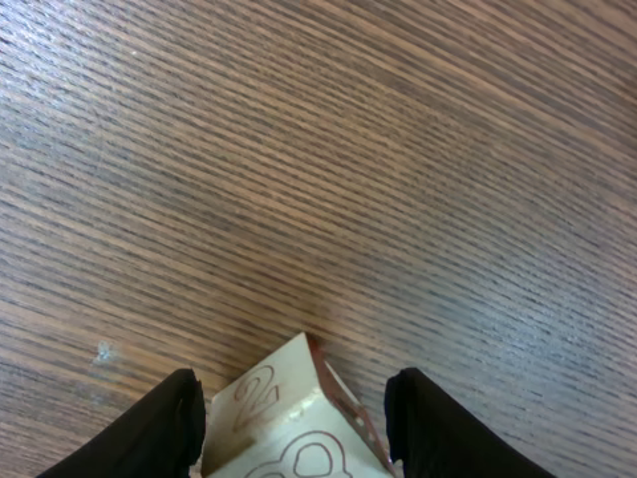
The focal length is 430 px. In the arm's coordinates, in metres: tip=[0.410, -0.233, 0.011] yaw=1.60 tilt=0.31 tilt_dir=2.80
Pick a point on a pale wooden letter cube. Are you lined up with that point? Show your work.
Pale wooden letter cube: pixel (279, 397)
Going straight down, the gripper lands at: (296, 392)
Error right in the image ≈ -0.004 m
Error up in the image ≈ 0.001 m
Image right, in the arm's axes = (cos(yaw), sin(yaw)) = (cos(1.60), sin(1.60)) = (-0.029, 1.000)
Image up, in the arm's axes = (-sin(yaw), cos(yaw)) = (-1.000, -0.029)
Move = error right * image right + error up * image up = -0.004 * (-0.029, 1.000) + 0.001 * (-1.000, -0.029) = (-0.001, -0.004) m
Target = tip + move = (0.410, -0.233) + (-0.001, -0.004) = (0.409, -0.237) m
Length of the move = sqrt((-0.001)^2 + (-0.004)^2) = 0.004 m
Lined up (within 0.02 m)? 0.004 < 0.02, so yes
